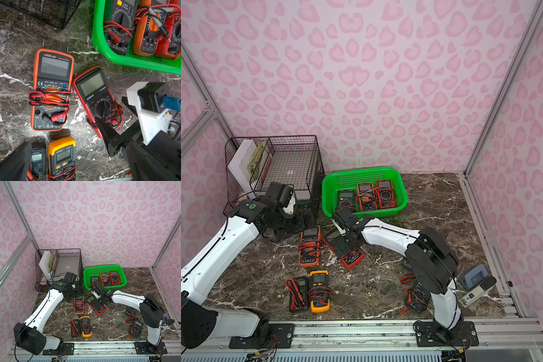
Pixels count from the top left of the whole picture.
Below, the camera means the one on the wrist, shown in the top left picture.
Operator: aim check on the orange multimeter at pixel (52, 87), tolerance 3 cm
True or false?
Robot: false
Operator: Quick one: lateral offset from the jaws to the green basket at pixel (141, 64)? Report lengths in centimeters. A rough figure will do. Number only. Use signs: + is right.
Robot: +13
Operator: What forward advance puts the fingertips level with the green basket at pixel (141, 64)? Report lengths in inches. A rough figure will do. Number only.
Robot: 6
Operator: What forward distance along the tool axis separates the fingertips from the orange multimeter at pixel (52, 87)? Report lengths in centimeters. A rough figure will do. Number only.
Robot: 13
